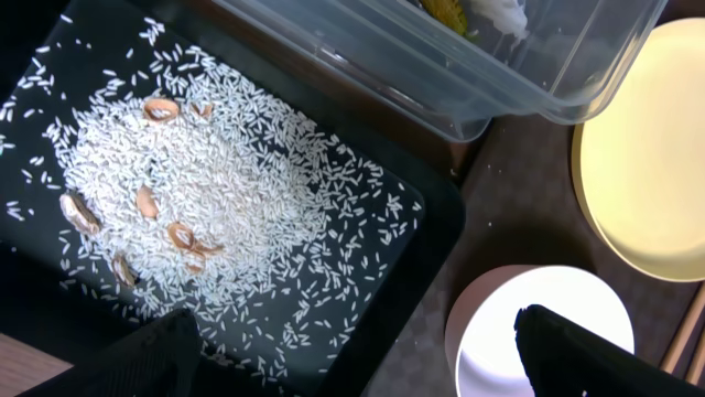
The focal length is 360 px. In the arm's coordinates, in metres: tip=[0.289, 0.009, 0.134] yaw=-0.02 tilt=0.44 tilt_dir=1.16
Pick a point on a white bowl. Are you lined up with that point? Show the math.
White bowl: at (478, 365)
Spot straight below the gripper: (315, 239)
Error right in the image ~ 0.119 m
Error up in the image ~ -0.095 m
Image right, in the arm's axes = (cos(yaw), sin(yaw)) = (cos(-0.02), sin(-0.02)) = (1.000, -0.020)
Image up, in the arm's axes = (-sin(yaw), cos(yaw)) = (0.020, 1.000)
Move = error right * image right + error up * image up = 0.119 * (1.000, -0.020) + (-0.095) * (0.020, 1.000) = (0.117, -0.097) m
Target = tip + move = (0.289, 0.009) + (0.117, -0.097) = (0.406, -0.088) m
Length of the move = sqrt(0.117**2 + (-0.097)**2) = 0.152 m
Lined up (within 0.02 m)? 0.152 >= 0.02, so no
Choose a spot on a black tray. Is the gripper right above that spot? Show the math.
Black tray: at (410, 277)
Spot straight below the gripper: (315, 239)
Error right in the image ~ 0.061 m
Error up in the image ~ -0.024 m
Image right, in the arm's axes = (cos(yaw), sin(yaw)) = (cos(-0.02), sin(-0.02)) = (1.000, -0.020)
Image up, in the arm's axes = (-sin(yaw), cos(yaw)) = (0.020, 1.000)
Move = error right * image right + error up * image up = 0.061 * (1.000, -0.020) + (-0.024) * (0.020, 1.000) = (0.061, -0.025) m
Target = tip + move = (0.289, 0.009) + (0.061, -0.025) = (0.350, -0.016) m
Length of the move = sqrt(0.061**2 + (-0.025)**2) = 0.066 m
Lined up (within 0.02 m)? 0.066 >= 0.02, so no
